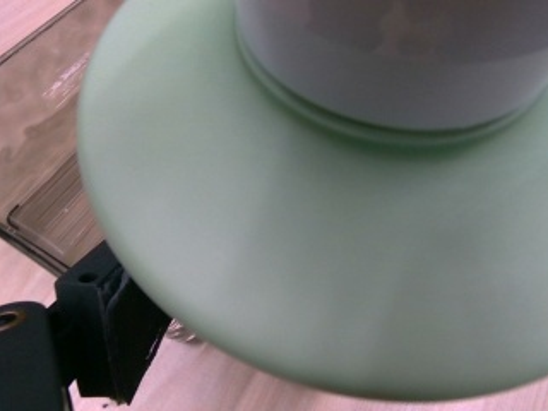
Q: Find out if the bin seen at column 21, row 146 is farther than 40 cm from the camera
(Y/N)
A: N
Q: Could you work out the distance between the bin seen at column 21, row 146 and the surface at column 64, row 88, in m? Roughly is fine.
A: It comes to 0.04 m.
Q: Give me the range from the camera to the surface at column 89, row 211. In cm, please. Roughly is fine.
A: Its depth is about 25 cm.
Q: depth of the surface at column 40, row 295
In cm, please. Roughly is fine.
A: About 23 cm.
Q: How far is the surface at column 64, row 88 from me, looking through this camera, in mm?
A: Roughly 240 mm.
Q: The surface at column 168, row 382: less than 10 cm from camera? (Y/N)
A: N
